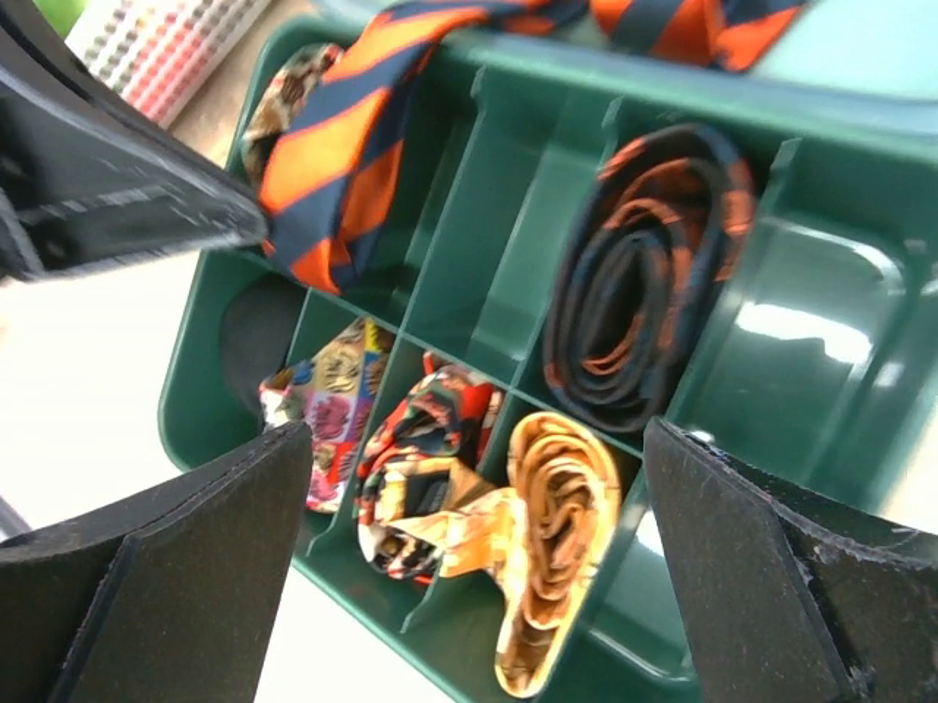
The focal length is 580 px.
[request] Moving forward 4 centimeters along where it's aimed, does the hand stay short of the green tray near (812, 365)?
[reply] yes
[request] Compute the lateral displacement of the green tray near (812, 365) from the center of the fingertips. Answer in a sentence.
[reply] That's 13.8 centimeters right.
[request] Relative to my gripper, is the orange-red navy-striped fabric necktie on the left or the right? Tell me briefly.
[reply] Left, judging by the image.
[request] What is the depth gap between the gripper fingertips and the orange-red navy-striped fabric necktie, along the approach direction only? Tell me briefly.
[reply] 10.3 centimeters.
